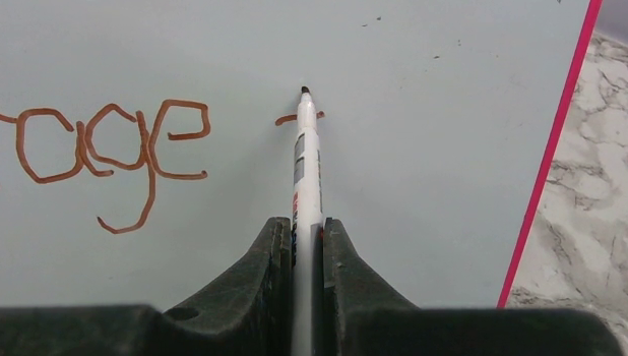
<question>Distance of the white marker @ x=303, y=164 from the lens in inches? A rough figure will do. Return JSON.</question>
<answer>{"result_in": 6}</answer>
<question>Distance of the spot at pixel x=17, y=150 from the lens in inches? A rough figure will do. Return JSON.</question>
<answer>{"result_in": 8}</answer>
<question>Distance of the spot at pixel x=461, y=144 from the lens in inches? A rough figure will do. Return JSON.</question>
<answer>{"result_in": 9}</answer>
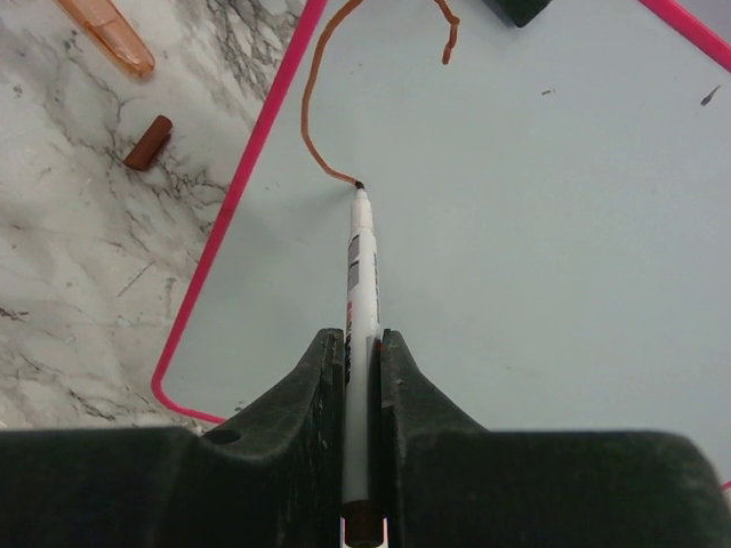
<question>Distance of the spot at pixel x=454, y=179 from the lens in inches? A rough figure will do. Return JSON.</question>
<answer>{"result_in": 8}</answer>
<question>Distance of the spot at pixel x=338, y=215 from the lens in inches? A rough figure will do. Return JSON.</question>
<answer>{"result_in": 9}</answer>
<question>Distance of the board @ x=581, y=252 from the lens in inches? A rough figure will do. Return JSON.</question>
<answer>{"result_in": 9}</answer>
